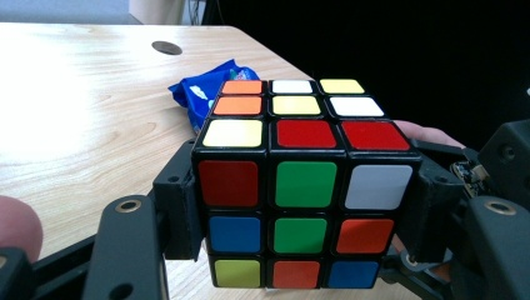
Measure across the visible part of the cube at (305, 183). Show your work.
Real span ≈ 5.9 cm
Endpoints: (196, 183), (408, 183)
Apparent span = 408 − 196 = 212 px
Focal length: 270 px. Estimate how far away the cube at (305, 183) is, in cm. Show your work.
Depth = focal length × real span ÷ apparent span = 270 × 5.9 ÷ 212 = 7.5 cm
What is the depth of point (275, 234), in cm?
8.6
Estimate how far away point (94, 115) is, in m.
0.282
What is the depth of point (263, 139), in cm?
7.7
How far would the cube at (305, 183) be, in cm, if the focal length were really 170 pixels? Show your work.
Depth = focal length × real span ÷ apparent span = 170 × 5.9 ÷ 212 = 4.7 cm
